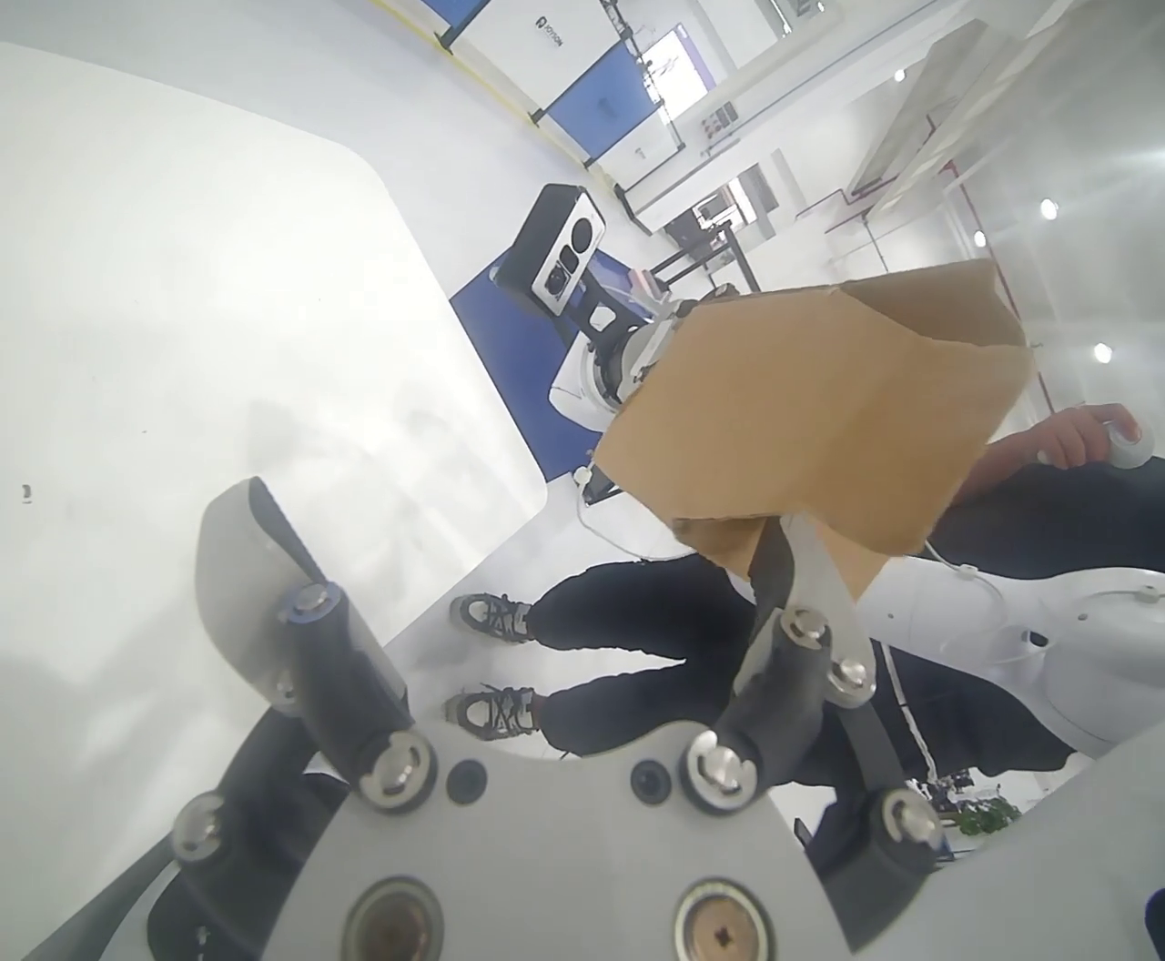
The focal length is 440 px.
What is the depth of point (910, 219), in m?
5.714
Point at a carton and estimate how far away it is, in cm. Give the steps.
Pixel: (810, 410)
Endpoints: (710, 560), (900, 273)
Size in the image = √((900 - 710)² + (560 - 273)²) = 344 px
True size ≈ 9.3 cm
Distance from the camera = focal length · true size / size in the image = 440 · 9.3 / 344 = 11.9 cm
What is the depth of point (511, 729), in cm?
116.9
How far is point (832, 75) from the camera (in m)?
4.030
